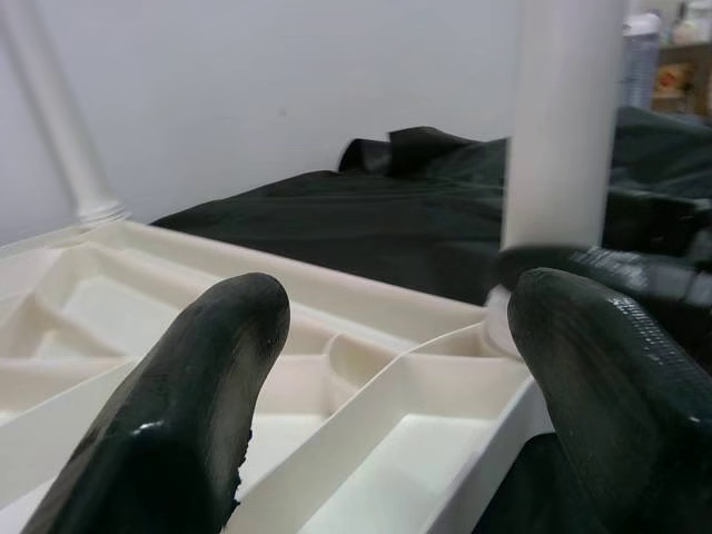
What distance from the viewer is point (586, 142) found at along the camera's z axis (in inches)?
6.88

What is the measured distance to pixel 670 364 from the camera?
62 mm

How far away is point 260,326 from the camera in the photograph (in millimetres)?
84

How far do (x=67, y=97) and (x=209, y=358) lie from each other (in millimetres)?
502

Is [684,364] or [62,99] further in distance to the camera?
[62,99]

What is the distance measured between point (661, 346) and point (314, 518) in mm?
129

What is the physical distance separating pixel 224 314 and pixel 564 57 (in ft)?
0.53

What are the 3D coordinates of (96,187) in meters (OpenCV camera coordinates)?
(-0.270, -0.085, 0.461)

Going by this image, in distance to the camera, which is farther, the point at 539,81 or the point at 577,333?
the point at 539,81

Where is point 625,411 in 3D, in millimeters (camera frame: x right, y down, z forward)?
(38, 20, 63)

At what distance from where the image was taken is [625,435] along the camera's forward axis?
2.53 inches

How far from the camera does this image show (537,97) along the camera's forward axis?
176mm

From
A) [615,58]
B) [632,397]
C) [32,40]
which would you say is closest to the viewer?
[632,397]

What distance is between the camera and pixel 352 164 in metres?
0.78

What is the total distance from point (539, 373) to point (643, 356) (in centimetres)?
3.1

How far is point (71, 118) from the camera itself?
1.464 ft

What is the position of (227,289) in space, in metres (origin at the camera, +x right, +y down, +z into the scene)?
(-0.025, 0.004, 0.086)

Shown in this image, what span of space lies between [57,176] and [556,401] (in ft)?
1.82

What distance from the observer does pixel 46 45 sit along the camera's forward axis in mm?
432

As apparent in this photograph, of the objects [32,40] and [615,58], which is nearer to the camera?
[615,58]

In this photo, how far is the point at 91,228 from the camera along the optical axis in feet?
1.50

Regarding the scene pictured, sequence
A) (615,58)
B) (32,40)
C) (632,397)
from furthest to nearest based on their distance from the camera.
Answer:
1. (32,40)
2. (615,58)
3. (632,397)

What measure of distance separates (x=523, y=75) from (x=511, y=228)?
2.46 inches
